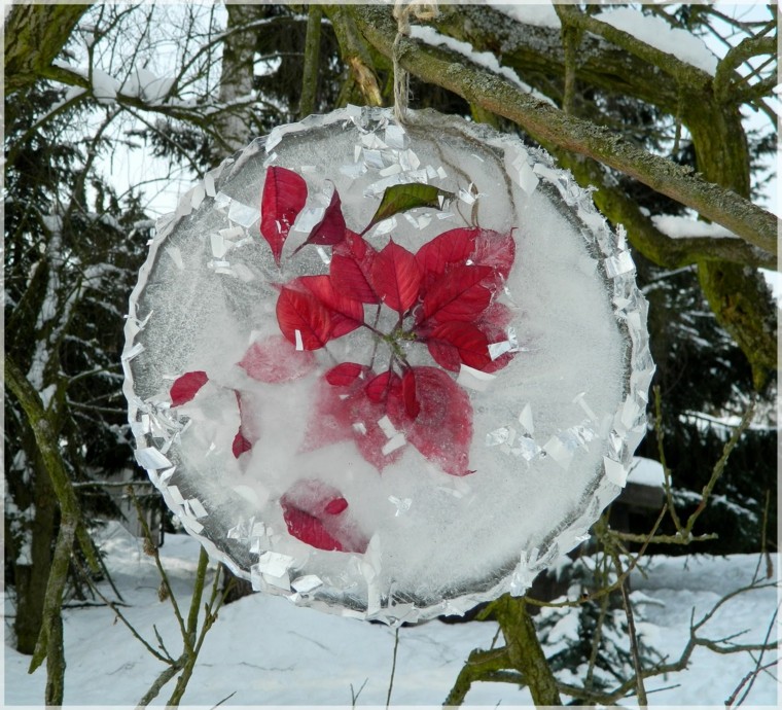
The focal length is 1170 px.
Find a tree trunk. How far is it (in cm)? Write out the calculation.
Pixel: (721, 276)
Endpoints: (711, 99), (758, 389)
Apparent size = √((758 - 711)² + (389 - 99)²) = 294 px
Real size ≈ 25.8 cm
Depth = focal length · real size / apparent size = 1170 · 25.8 / 294 = 102.7 cm
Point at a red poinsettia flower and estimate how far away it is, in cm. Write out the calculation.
Pixel: (384, 383)
Endpoints: (316, 546), (424, 185)
Apparent size = √((424 - 316)² + (546 - 185)²) = 377 px
Real size ≈ 18.5 cm
Depth = focal length · real size / apparent size = 1170 · 18.5 / 377 = 57.4 cm
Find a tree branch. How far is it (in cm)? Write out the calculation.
Pixel: (571, 130)
Endpoints: (349, 6), (775, 235)
Apparent size = √((775 - 349)² + (235 - 6)²) = 484 px
Real size ≈ 24.7 cm
Depth = focal length · real size / apparent size = 1170 · 24.7 / 484 = 59.7 cm
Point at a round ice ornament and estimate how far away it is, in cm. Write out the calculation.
Pixel: (386, 362)
Endpoints: (127, 342), (645, 387)
Apparent size = √((645 - 127)² + (387 - 342)²) = 520 px
Real size ≈ 25.7 cm
Depth = focal length · real size / apparent size = 1170 · 25.7 / 520 = 57.8 cm
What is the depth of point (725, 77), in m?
0.911
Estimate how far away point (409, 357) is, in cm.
58.2
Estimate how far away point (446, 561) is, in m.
0.572
